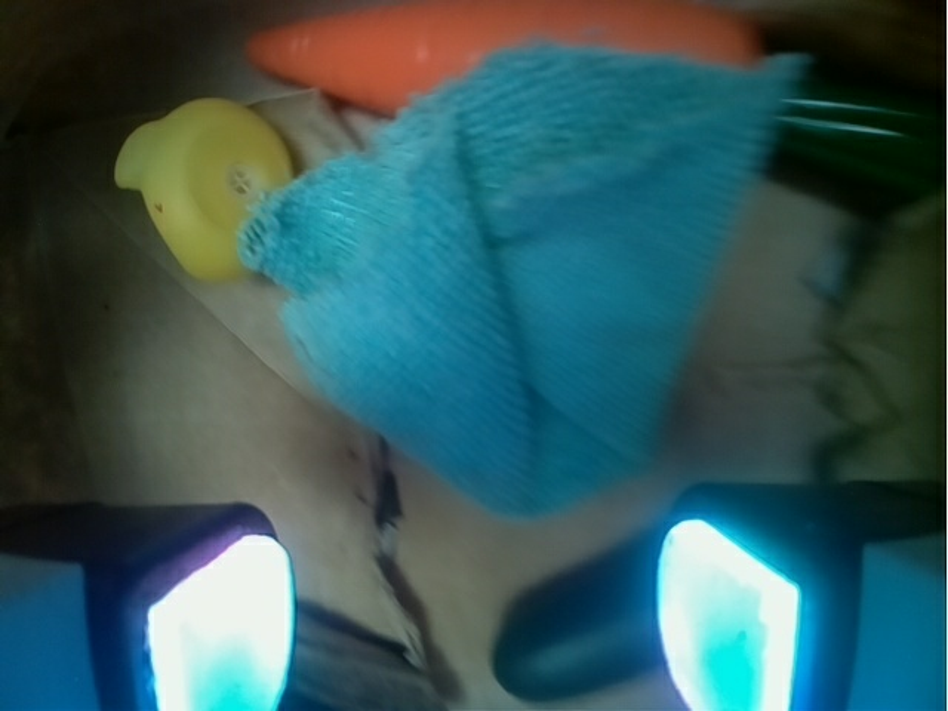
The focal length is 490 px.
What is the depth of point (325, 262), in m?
0.084
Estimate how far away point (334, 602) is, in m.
0.129
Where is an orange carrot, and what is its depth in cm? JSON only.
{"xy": [443, 52], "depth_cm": 8.1}
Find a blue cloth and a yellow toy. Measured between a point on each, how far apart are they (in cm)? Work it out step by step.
Blue cloth: pixel (519, 265), depth ≈ 9.0 cm
Yellow toy: pixel (209, 177), depth ≈ 8.3 cm
Gap across the image ≈ 5.6 cm
Depth gap = 9.0 − 8.3 = 0.7 cm
Distance = √(gap across the image² + depth gap²) = √(5.6² + 0.7²) = 5.6 cm
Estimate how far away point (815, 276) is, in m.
0.094
